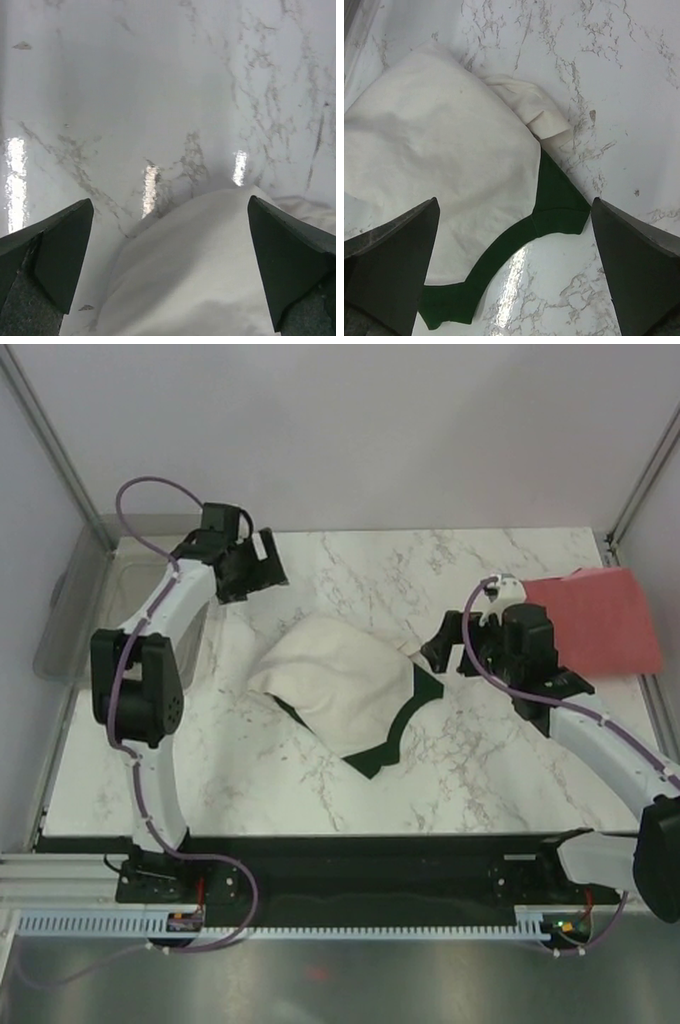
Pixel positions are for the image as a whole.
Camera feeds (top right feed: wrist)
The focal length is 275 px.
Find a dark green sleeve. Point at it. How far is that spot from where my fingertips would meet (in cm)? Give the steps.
Where the fingertips would meet: at (514, 207), depth ≈ 14.9 cm
Dark green sleeve: at (555, 206), depth ≈ 28.8 cm
Forward = object depth - fingertip depth = 28.8 - 14.9 = 13.9 cm
Right of the fingertips ≈ 4.1 cm
Down from the fingertips ≈ 1.9 cm
Total distance = √(forward² + right² + down²) = √(13.9² + 4.1² + 1.9²) = 14.6 cm
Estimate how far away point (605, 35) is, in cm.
31.5
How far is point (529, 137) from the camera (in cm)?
29.2
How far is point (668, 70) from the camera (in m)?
0.282
